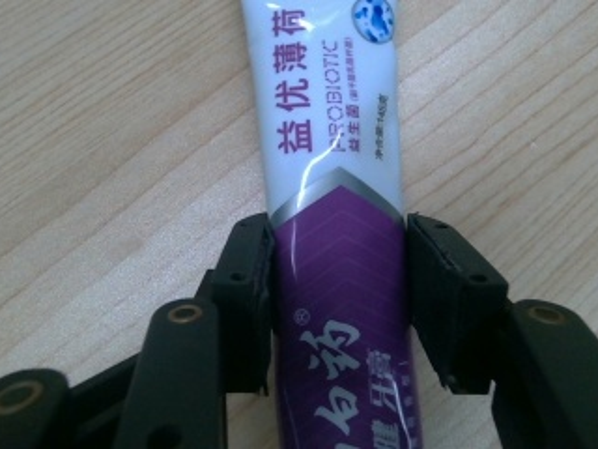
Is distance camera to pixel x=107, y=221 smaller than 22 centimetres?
yes

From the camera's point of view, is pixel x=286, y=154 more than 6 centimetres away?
yes

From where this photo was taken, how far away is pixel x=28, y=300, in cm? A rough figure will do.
11 centimetres

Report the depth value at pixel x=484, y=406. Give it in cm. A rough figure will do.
11 centimetres

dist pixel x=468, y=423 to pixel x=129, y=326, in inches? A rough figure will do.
4 inches

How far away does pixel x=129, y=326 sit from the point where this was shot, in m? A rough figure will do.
0.11 metres

